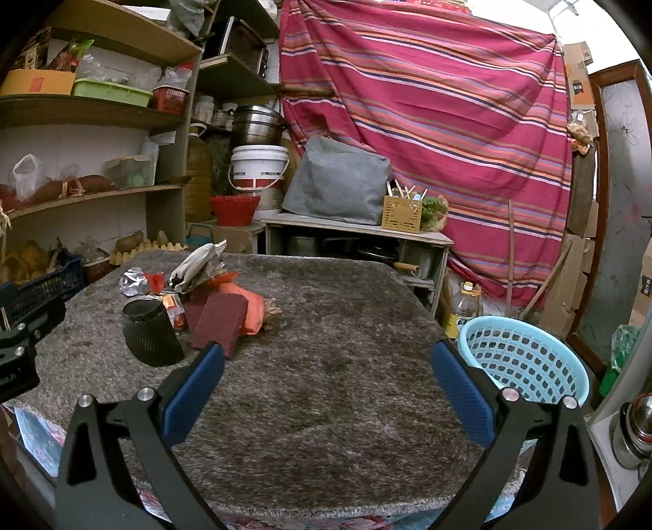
The distance between the lens and the spot at (503,107) is 36.0 in.
Between the spot at (499,133) and the cup near (150,332), the lens is nearest to the cup near (150,332).
The light blue basket near (523,359) lies at roughly 13.8 in from the camera.
